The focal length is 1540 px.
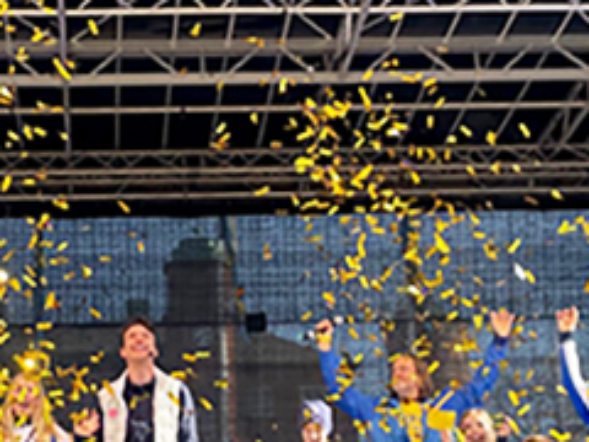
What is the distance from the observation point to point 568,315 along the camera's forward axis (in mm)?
8023

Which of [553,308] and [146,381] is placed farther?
[553,308]

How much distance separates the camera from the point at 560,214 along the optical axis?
621 inches

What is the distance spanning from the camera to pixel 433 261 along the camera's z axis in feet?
50.0

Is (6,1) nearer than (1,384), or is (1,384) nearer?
(1,384)

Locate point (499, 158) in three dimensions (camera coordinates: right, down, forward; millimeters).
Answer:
(1944, -602, 14914)

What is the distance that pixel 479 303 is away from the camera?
15160 mm

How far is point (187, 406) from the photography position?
7.21 meters

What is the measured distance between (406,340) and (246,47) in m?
4.31

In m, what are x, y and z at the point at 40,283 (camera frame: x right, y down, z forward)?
(-2.46, 0.61, 14.77)

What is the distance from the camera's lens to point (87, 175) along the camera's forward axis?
46.9 feet

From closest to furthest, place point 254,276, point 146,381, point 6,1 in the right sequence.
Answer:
1. point 146,381
2. point 6,1
3. point 254,276

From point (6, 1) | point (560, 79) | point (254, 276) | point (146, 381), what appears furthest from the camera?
point (254, 276)

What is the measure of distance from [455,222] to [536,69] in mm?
3335

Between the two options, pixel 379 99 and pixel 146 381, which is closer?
pixel 146 381

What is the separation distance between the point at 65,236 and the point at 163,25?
373cm

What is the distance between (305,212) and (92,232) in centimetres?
212

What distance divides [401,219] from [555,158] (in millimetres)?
1618

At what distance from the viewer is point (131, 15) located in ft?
37.7

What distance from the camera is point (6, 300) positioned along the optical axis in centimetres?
1470

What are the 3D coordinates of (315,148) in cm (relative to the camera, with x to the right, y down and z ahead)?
(19, -68, 1437)

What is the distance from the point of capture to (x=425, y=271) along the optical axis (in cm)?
1519

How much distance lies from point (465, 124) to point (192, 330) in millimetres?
3260
